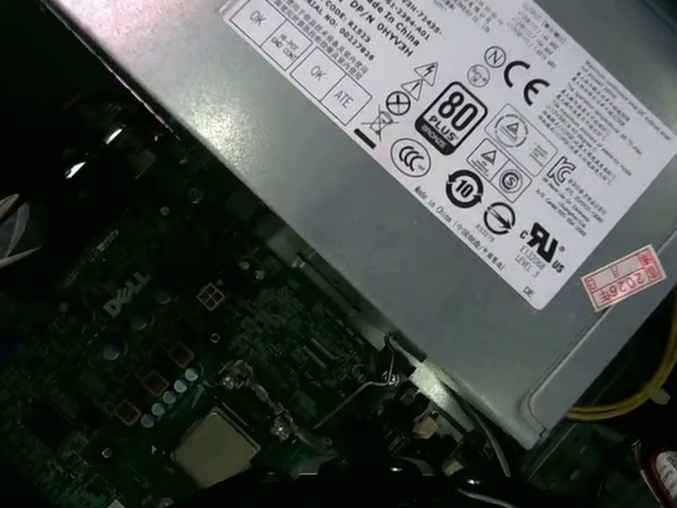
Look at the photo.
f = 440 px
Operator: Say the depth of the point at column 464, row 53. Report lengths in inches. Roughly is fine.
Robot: 3in
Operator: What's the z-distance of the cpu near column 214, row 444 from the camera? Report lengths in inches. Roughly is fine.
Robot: 8in
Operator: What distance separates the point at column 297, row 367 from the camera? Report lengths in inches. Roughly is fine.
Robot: 9in
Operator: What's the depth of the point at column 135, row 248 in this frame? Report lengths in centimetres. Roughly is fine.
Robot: 21cm
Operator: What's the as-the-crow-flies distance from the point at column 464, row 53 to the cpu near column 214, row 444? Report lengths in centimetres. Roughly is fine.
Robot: 20cm
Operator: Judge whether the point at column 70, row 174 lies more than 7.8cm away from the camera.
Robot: Yes
